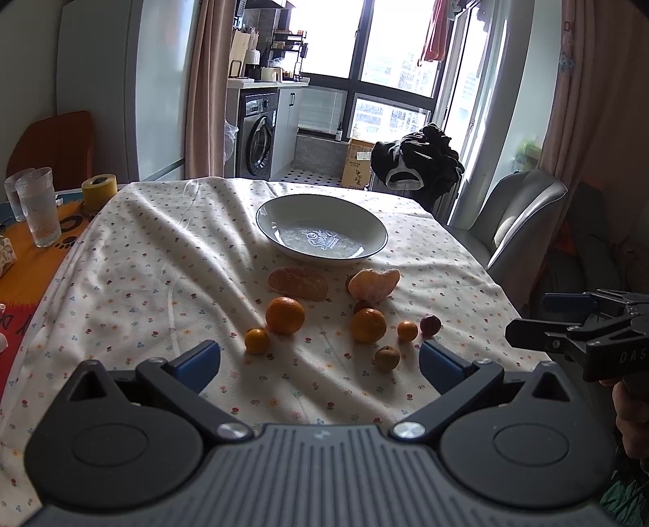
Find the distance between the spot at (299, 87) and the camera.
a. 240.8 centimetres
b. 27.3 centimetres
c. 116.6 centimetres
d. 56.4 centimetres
a
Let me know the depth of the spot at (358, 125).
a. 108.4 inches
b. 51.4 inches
a
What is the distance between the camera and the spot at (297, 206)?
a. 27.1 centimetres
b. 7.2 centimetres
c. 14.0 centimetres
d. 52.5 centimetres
d
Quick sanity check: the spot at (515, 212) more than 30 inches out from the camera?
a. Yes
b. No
a
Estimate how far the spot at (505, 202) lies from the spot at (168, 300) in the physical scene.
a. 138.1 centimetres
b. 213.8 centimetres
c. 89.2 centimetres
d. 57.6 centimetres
a
